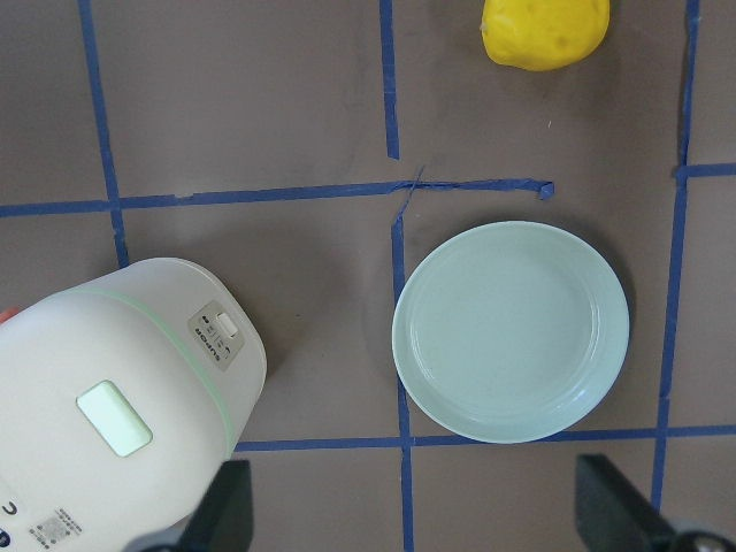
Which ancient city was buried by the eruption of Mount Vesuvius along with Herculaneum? Pompeii
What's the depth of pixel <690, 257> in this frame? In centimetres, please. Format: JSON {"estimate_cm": 45.8}
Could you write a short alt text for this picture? A pale plate, a rounded white appliance and a yellow object sit on a brown surface marked with blue tape.
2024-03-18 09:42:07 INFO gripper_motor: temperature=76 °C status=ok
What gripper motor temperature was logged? The logged gripper motor temperature was 76 °C.
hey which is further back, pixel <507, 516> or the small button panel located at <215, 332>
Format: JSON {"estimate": "pixel <507, 516>"}
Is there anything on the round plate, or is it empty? The plate is empty.
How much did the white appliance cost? Can't tell from the photo.
